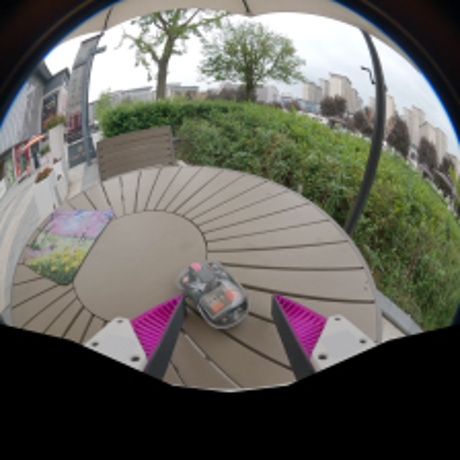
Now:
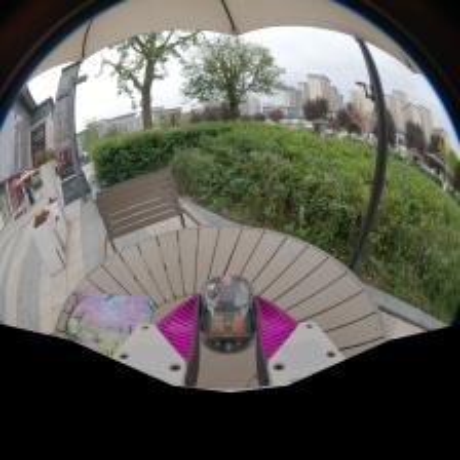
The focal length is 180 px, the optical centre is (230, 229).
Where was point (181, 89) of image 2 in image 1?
[199, 66]
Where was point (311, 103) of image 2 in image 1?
[329, 100]
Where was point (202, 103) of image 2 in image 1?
[218, 83]
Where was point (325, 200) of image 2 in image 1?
[324, 181]
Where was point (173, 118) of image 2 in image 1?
[189, 95]
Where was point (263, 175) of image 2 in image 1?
[266, 151]
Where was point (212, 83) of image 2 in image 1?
[230, 64]
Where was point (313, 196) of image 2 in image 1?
[312, 175]
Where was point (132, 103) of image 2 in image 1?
[148, 75]
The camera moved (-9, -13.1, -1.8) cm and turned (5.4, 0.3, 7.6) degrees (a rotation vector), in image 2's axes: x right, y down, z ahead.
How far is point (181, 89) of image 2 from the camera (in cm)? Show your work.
In image 1: (199, 66)
Lens distortion: too large to triangulate
Depth by eye ≈ 439.5 cm
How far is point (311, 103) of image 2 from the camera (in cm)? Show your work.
In image 1: (329, 100)
Lens distortion: too large to triangulate
Depth by eye ≈ 421.8 cm
